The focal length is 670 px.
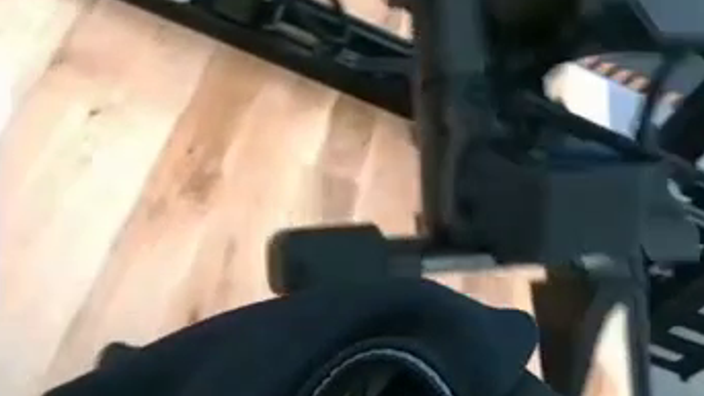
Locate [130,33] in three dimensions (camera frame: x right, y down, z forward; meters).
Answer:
(-0.161, -0.119, 0.508)

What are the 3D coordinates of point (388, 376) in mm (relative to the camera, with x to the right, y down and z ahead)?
(5, 24, 86)

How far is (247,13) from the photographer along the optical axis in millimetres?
509

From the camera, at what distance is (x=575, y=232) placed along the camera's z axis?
224 mm

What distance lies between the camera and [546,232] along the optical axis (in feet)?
0.731

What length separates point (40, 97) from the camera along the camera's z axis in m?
0.446

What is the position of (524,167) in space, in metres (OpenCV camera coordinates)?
(0.060, -0.010, 0.229)

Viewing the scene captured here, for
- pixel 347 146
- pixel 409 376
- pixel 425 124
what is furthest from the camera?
pixel 347 146

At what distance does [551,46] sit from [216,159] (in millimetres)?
279

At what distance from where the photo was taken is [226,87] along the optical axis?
20.09 inches

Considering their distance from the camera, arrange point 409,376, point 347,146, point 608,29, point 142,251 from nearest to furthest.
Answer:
point 409,376 → point 608,29 → point 142,251 → point 347,146

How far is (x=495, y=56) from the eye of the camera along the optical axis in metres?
0.262

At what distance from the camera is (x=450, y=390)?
0.264 feet

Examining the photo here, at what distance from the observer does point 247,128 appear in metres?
0.491

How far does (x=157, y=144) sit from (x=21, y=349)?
16.2 centimetres

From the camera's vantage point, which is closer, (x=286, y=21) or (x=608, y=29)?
(x=608, y=29)

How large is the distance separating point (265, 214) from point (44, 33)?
19.9cm

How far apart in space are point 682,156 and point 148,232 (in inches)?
15.85

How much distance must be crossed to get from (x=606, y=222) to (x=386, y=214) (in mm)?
273

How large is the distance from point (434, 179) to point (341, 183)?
0.737 feet

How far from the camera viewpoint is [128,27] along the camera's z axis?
1.676 ft

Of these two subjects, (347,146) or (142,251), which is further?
(347,146)

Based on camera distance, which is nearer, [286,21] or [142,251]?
[142,251]
